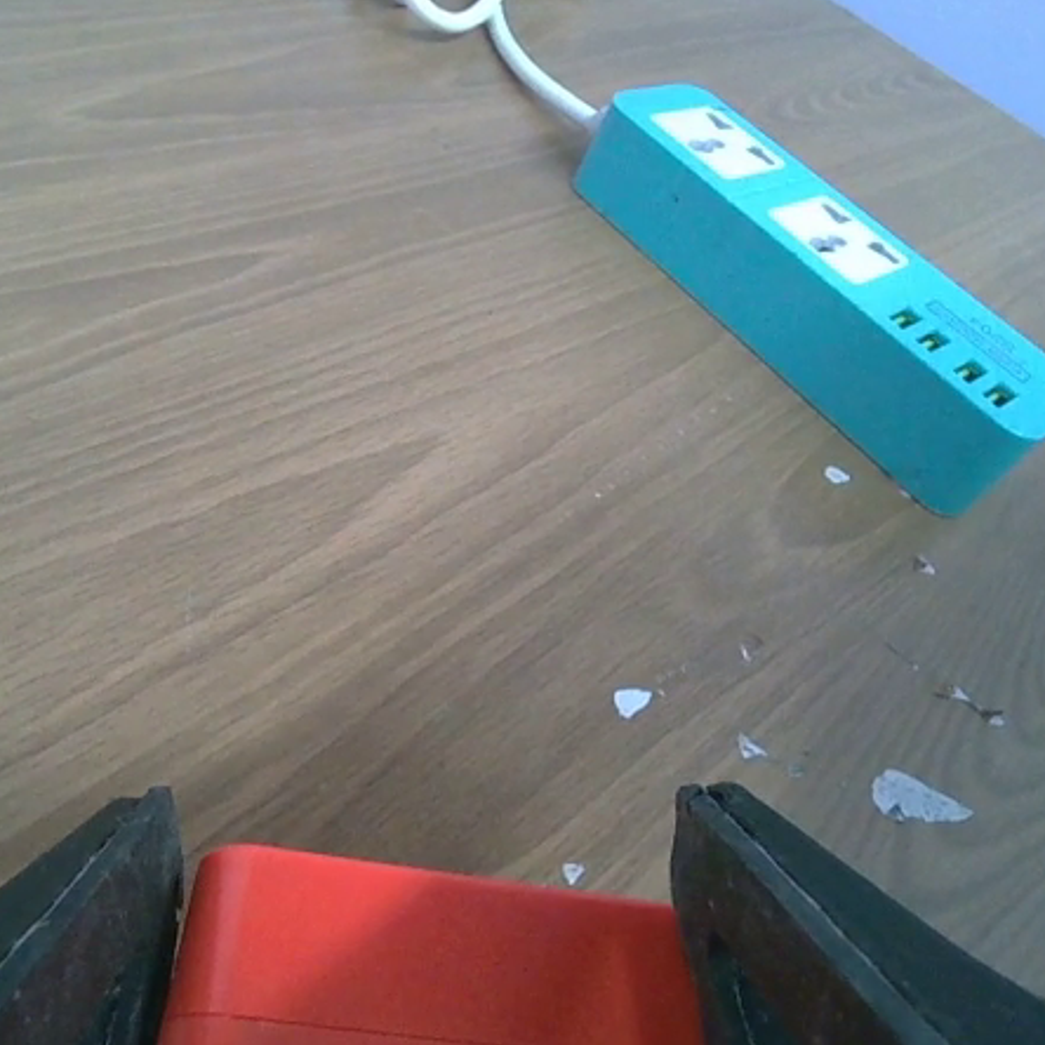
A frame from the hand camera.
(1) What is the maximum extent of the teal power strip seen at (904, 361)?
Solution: It's about 0.154 meters long.
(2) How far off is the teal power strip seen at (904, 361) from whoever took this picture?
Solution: Depth: 0.241 meters.
